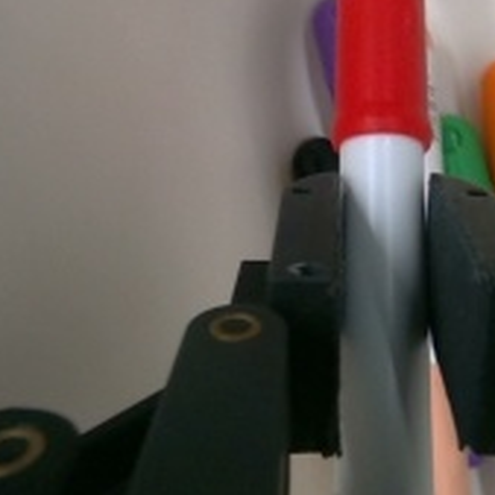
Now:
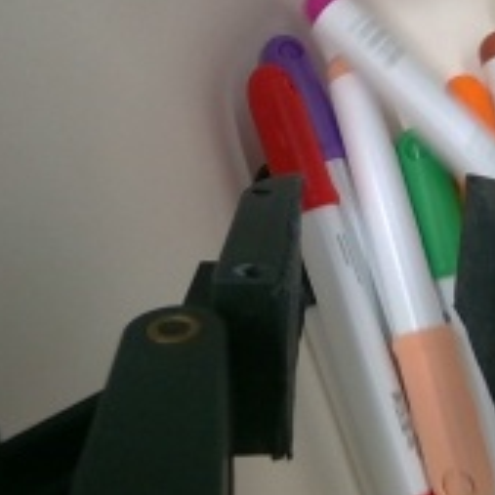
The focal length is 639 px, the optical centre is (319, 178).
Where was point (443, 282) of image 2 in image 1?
hidden
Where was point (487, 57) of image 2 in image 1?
out of view
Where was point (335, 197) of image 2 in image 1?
hidden
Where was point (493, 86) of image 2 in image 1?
out of view
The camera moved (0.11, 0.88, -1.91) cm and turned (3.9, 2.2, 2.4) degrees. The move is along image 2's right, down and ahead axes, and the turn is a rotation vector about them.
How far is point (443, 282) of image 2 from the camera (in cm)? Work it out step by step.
Same point in image 1: hidden, so can't triangulate
Depth by eye ≈ 18.1 cm
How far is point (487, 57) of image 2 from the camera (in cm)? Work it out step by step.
Same point in image 1: out of view, so can't triangulate
Depth by eye ≈ 19.3 cm
